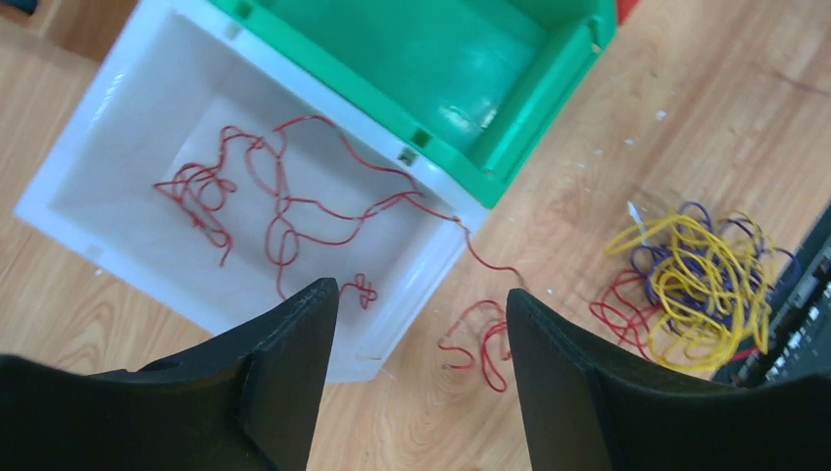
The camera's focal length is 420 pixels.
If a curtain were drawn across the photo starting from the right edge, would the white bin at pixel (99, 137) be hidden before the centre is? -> no
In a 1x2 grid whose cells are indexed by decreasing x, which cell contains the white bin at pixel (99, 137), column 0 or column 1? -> column 1
